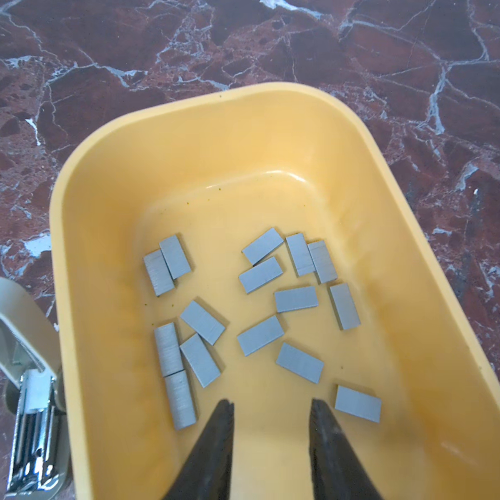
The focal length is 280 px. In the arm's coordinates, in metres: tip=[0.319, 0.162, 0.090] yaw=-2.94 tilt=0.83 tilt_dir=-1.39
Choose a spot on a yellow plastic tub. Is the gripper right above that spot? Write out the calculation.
Yellow plastic tub: at (216, 167)
Going straight down, the gripper lands at: (262, 392)
Gap right in the image ≈ -0.032 m
Gap up in the image ≈ 0.132 m
Image right, in the arm's axes = (cos(yaw), sin(yaw)) = (cos(-2.94), sin(-2.94)) = (-0.980, -0.200)
Image up, in the arm's axes = (-sin(yaw), cos(yaw)) = (0.200, -0.980)
Move = gap right · image right + gap up · image up = -0.032 · (-0.980, -0.200) + 0.132 · (0.200, -0.980) = (0.058, -0.123) m
Target = tip + move = (0.319, 0.162) + (0.058, -0.123) = (0.377, 0.039) m
Distance to move = √(0.058² + (-0.123)²) = 0.136 m
Lined up (within 0.02 m)? 0.136 ≥ 0.02, so no
